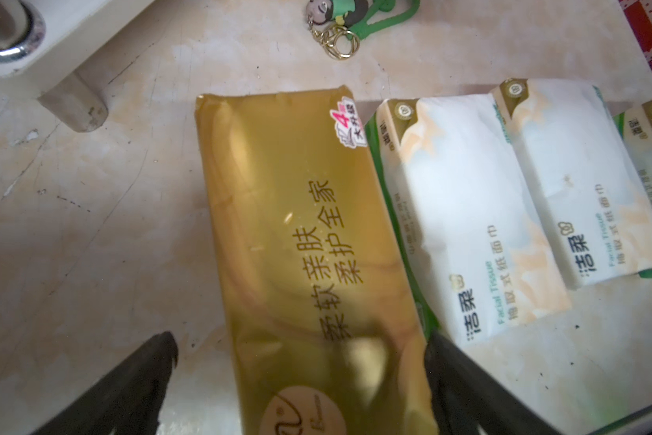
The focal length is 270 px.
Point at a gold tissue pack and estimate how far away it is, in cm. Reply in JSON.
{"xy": [324, 326], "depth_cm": 9.8}
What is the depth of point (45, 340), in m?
0.141
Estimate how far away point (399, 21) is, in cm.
24.5
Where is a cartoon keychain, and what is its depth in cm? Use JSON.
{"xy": [337, 4], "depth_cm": 21.7}
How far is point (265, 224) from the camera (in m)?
0.105
